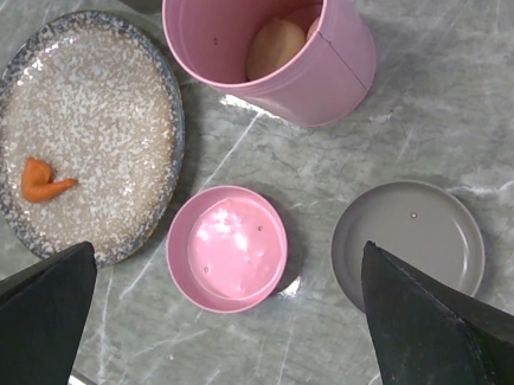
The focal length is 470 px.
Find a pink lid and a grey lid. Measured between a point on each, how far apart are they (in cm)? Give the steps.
Pink lid: at (226, 237), depth ≈ 43.4 cm
Grey lid: at (413, 219), depth ≈ 36.9 cm
Gap in the image plane ≈ 15.2 cm
Depth gap = 43.4 - 36.9 = 6.5 cm
Total distance = sqrt(gap in the image plane^2 + depth gap^2) = sqrt(15.2^2 + 6.5^2) = 16.5 cm
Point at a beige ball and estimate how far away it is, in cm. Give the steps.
Location: (276, 44)
Edge pixels: (246, 73), (295, 24)
Size in the image = sqrt((295 - 246)^2 + (73 - 24)^2) = 69 px
Actual size ≈ 5.6 cm
Distance from the camera = focal length * actual size / size in the image = 470 * 5.6 / 69 = 38.1 cm
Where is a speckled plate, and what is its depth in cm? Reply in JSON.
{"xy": [87, 101], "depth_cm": 50.5}
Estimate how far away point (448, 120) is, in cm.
36.4
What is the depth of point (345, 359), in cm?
39.8
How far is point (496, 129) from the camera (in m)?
0.35
